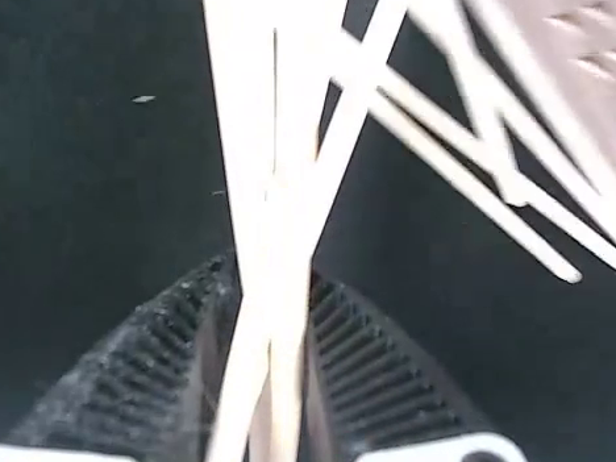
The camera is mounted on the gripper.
Between the spot at pixel (406, 258) and the spot at pixel (457, 413), what's closest to the camera?
Answer: spot at pixel (457, 413)
What distance is the spot at pixel (61, 442) from the camera at? Give it in cm. Just the number.
Answer: 8.4
What's the straight distance from the spot at pixel (61, 442) over to the spot at pixel (0, 188)? Give it in cm. Just the number.
Answer: 12.9
Compare the depth of the spot at pixel (0, 188) and the spot at pixel (59, 454). Which is farther?
Answer: spot at pixel (0, 188)
What's the range from the camera to the spot at pixel (369, 62)? Give it in cm. Just the number.
Answer: 20.5
Let me know the depth of the spot at pixel (224, 208). Give it in cm. Just the number.
Answer: 20.3
How long would a straight line from the spot at pixel (224, 208) to the spot at pixel (457, 413) be? Give it in cm. Just the number.
Answer: 12.7
